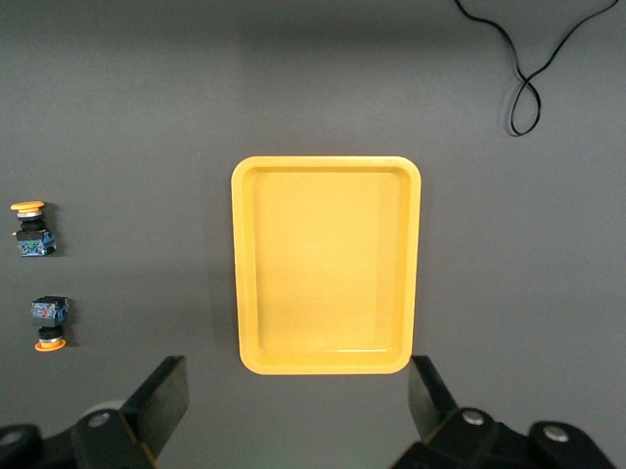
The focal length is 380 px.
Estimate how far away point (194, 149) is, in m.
0.55
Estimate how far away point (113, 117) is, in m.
0.54
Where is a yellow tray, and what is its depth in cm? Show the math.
Location: (327, 225)
Edge pixels: (326, 156), (326, 373)
Size in the image = 373 - 156 = 217 px
Physical size ≈ 33.2 cm
Depth = focal length · physical size / size in the image = 380 · 33.2 / 217 = 58.1 cm
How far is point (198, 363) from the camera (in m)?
0.62
